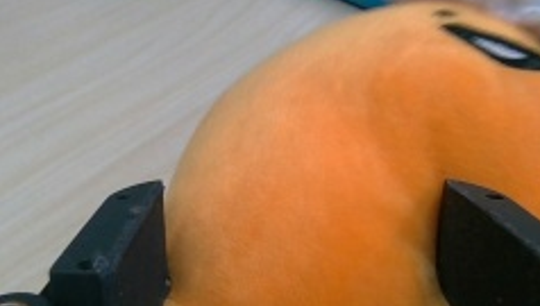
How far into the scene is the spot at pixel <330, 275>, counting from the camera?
8.8 cm
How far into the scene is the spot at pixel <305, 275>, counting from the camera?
8.8 cm
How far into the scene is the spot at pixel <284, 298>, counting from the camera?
8.7 cm
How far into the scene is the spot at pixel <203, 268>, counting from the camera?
9.1 cm
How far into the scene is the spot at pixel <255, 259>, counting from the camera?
8.9 cm
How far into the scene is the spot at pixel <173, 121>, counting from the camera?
26.4 cm
